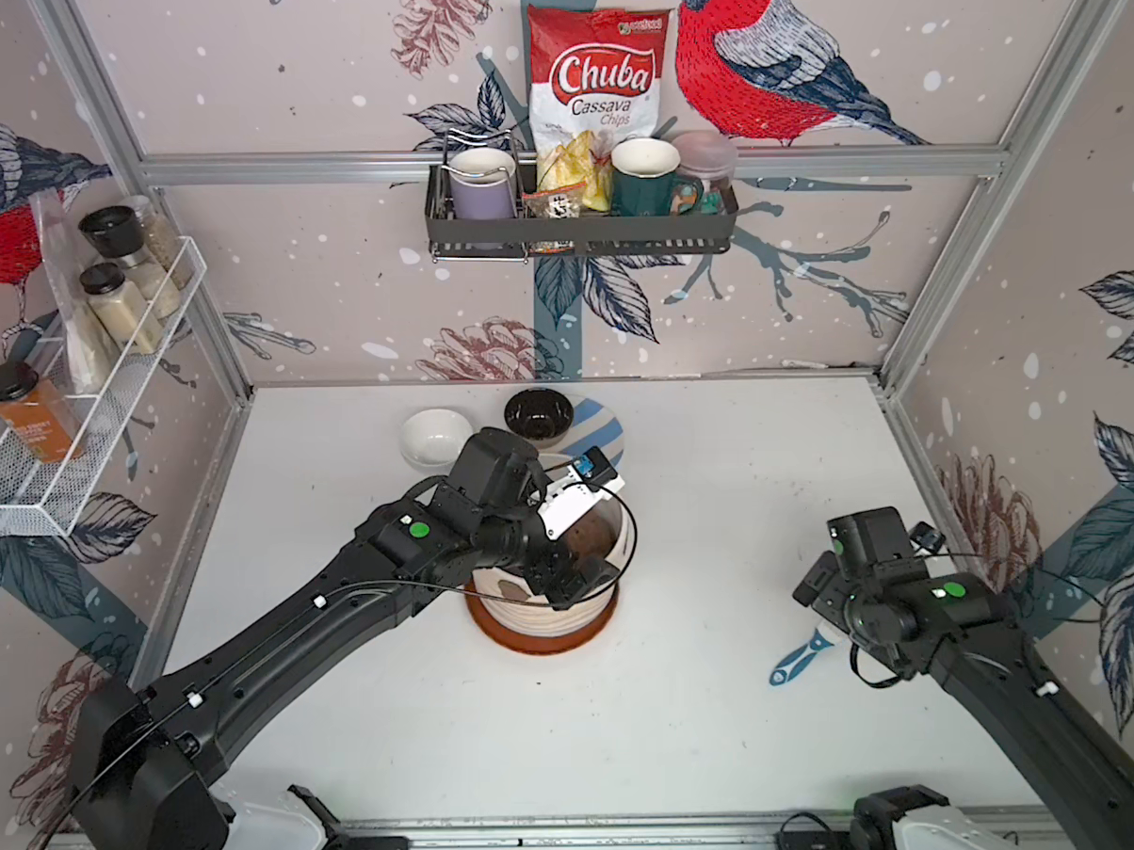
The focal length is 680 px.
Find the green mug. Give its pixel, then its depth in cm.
(642, 179), 81.1 cm
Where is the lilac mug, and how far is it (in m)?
(484, 182), 0.814 m
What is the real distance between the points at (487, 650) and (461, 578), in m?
0.371
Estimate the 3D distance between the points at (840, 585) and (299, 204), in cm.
90.8
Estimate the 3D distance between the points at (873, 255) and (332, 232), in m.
0.879
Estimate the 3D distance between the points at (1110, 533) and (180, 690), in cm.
98.9
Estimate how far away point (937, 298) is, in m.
1.119
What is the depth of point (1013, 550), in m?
0.977
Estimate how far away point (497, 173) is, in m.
0.807
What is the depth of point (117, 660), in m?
0.913
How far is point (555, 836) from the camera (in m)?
0.781
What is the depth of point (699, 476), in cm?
110.8
